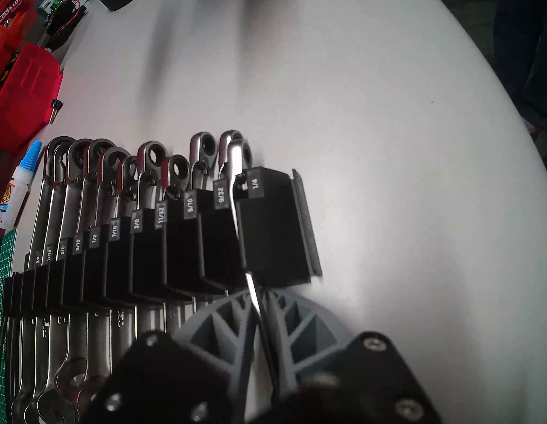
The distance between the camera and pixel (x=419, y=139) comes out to 0.127 metres.
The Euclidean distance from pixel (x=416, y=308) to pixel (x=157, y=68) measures 0.275 metres.
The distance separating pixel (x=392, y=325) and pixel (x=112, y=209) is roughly 0.188 metres.
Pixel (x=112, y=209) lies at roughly 0.178 metres from the camera.
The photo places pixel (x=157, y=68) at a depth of 0.232 metres.
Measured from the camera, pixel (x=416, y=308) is 0.105 metres away.
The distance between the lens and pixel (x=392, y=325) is 0.106 metres.
